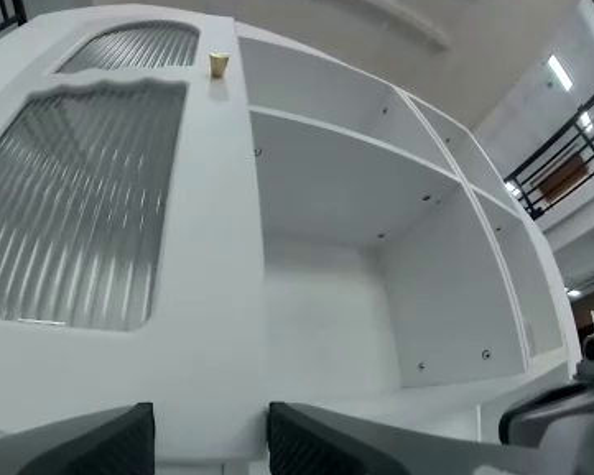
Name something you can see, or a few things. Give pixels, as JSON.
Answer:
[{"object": "white cabinet door", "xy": [68, 202]}]

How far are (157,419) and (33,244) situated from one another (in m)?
0.118

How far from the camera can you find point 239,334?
0.338 feet

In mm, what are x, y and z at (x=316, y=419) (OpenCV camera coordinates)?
(10, 57, 68)

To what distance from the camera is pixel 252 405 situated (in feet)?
0.298

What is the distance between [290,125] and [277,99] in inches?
13.27

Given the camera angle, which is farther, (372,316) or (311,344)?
(372,316)

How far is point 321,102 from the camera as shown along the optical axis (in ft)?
1.999

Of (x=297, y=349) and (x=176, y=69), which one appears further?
(x=297, y=349)

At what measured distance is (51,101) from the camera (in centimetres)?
16.5

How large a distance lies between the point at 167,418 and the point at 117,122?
0.753ft

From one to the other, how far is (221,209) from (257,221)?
20 millimetres

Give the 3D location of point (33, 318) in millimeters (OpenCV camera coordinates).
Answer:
(-124, 34, 70)

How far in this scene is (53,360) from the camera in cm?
6.3

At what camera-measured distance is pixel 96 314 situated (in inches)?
3.34

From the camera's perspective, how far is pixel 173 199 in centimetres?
12.2

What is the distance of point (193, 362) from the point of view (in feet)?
0.293

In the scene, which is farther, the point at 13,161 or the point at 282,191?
the point at 282,191
